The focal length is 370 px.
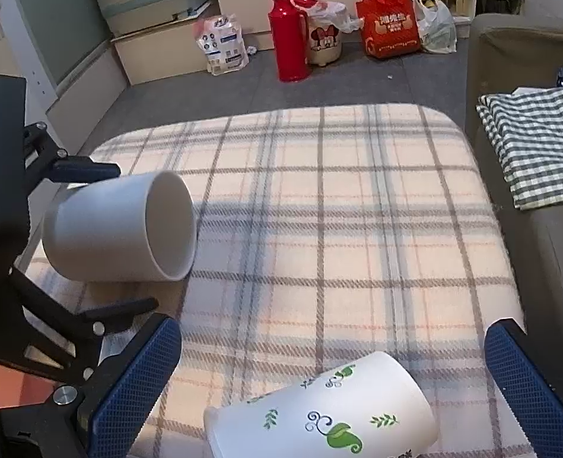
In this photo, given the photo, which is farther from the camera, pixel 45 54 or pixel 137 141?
pixel 45 54

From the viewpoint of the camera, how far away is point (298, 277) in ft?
0.751

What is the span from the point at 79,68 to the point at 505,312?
5.749ft

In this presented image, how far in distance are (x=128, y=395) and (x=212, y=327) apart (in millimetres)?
141

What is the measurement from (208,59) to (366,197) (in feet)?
4.882

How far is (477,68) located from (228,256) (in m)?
0.688

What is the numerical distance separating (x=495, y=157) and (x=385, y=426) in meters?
0.571

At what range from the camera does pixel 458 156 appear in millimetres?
263

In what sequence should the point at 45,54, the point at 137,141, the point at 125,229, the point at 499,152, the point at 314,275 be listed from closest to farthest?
the point at 125,229 < the point at 314,275 < the point at 137,141 < the point at 499,152 < the point at 45,54

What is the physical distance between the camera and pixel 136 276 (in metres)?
0.218

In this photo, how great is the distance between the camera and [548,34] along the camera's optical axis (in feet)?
1.719

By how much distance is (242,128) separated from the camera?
0.339 m

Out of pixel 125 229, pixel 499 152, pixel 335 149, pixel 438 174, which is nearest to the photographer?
pixel 125 229

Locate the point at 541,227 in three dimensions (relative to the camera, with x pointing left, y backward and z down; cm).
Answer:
(-37.1, -43.1, 0.1)

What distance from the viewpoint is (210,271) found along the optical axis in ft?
0.804

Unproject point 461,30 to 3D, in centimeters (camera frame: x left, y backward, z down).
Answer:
(-82.3, -139.0, -94.2)

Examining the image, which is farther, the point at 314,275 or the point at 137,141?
the point at 137,141

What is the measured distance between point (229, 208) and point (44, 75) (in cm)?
140.6

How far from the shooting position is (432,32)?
1287 mm

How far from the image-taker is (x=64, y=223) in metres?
0.211

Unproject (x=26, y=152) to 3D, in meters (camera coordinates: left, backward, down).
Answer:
(0.172, -0.197, -0.047)

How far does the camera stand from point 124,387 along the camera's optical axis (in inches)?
3.08
